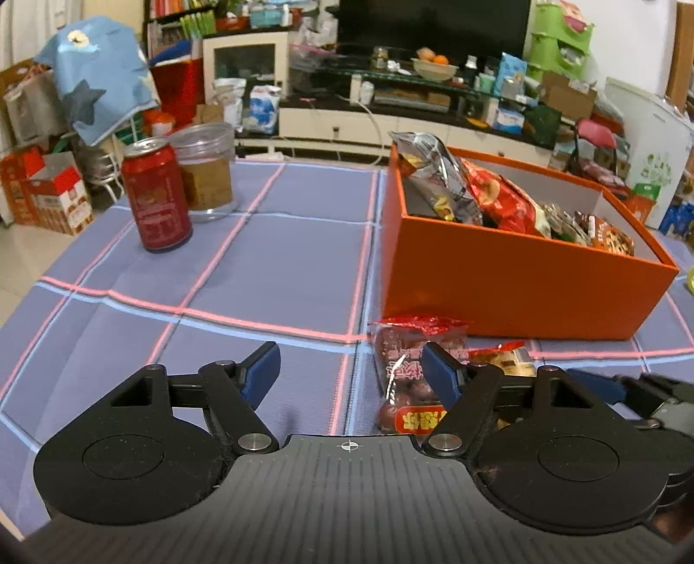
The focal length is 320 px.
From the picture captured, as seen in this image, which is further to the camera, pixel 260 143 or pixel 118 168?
pixel 260 143

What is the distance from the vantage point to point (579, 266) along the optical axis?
0.197 metres

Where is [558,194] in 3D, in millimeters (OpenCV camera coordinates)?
(249, -94, 329)

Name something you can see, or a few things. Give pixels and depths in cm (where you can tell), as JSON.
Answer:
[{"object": "clear jar", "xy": [203, 173]}, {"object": "orange box", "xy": [498, 277], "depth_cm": 21.1}, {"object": "red can", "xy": [155, 195], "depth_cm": 27.2}]

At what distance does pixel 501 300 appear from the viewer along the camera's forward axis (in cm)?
22.3

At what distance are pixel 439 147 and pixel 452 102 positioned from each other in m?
1.448

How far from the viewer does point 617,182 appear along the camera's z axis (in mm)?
1095

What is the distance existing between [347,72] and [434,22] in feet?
1.863

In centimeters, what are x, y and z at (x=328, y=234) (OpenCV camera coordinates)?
(-2.7, -4.1, 35.4)

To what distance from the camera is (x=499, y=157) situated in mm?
315

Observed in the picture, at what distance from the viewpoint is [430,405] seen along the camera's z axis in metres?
0.181

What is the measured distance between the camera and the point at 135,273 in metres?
0.283

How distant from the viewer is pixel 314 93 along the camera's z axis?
4.907ft

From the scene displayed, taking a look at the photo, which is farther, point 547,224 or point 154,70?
point 154,70

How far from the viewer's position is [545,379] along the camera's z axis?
83 millimetres

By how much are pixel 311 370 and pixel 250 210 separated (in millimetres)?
238

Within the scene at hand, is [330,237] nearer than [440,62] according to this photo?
Yes

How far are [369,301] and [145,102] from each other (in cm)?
126.2
